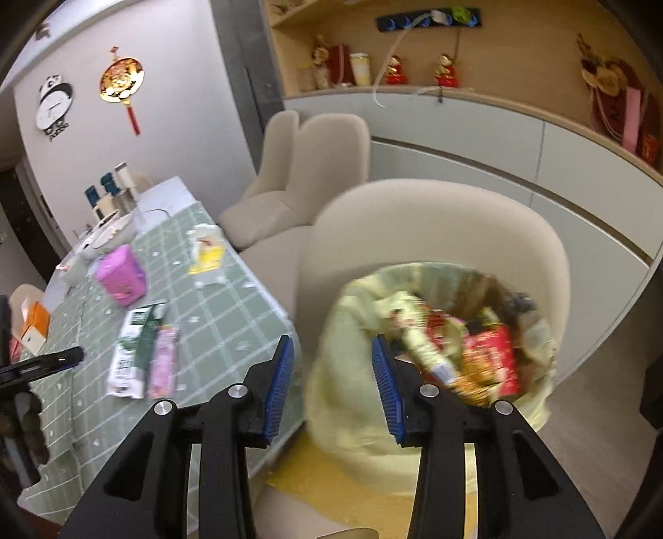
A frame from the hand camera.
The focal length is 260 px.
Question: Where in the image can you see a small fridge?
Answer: I can't tell, because I don't see any small fridge.

Question: At which pixel can you see the trash bag, and how far away, in inches?
Answer: (414, 332), 8.6 inches

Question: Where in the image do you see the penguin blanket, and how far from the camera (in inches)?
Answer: I can't see the penguin blanket here.

